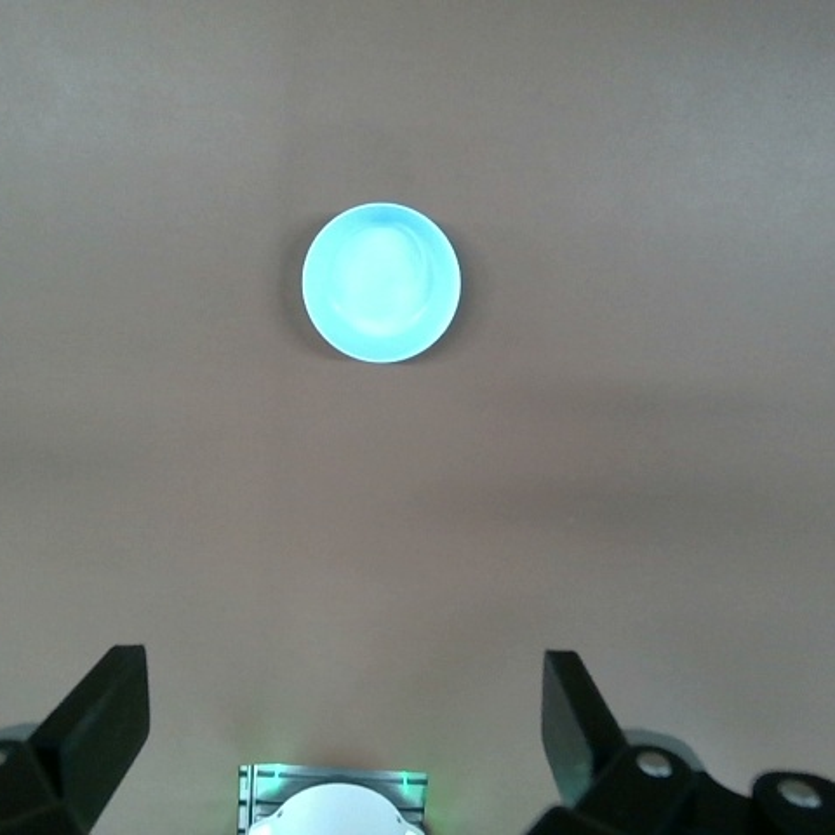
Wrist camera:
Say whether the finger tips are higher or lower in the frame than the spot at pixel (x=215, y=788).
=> higher
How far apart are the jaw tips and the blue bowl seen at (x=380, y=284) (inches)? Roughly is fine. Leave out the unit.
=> 17
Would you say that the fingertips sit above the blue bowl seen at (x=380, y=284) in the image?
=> no
